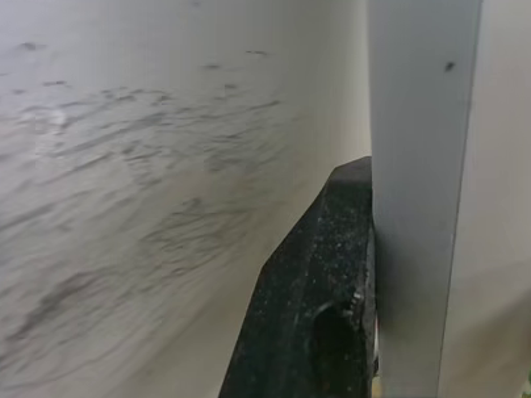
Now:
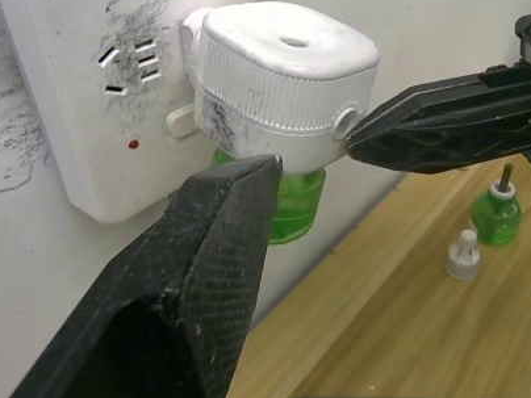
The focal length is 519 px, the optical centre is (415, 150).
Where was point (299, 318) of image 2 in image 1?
out of view
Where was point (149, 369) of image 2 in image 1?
on the gripper
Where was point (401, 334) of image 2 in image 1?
out of view
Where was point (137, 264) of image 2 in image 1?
on the gripper
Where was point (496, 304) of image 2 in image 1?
out of view
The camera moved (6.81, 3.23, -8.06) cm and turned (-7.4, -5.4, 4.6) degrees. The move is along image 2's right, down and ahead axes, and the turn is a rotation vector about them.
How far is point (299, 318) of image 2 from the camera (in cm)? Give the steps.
Match in image 1: out of view, so can't triangulate
Depth ~ 35.2 cm
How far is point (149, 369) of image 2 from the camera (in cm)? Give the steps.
Match in image 1: it moves with the camera, so can't triangulate
Depth ~ 6.2 cm
